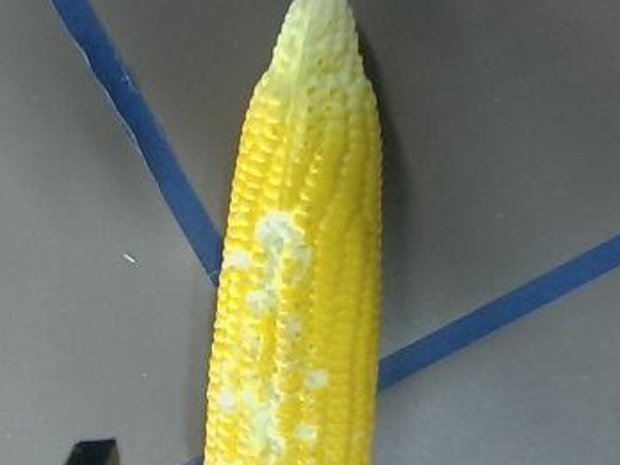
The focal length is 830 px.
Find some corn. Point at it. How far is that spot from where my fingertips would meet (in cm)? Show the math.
Where the fingertips would meet: pixel (366, 454), depth ≈ 16.0 cm
Corn: pixel (291, 394), depth ≈ 22.4 cm
Forward = object depth - fingertip depth = 22.4 - 16.0 = 6.4 cm
Right of the fingertips ≈ -1.5 cm
Down from the fingertips ≈ 0.7 cm
Distance = √(forward² + right² + down²) = √(6.4² + (-1.5)² + 0.7²) = 6.6 cm
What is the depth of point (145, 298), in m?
0.273
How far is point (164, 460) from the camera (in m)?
0.282
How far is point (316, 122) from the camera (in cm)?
22.9
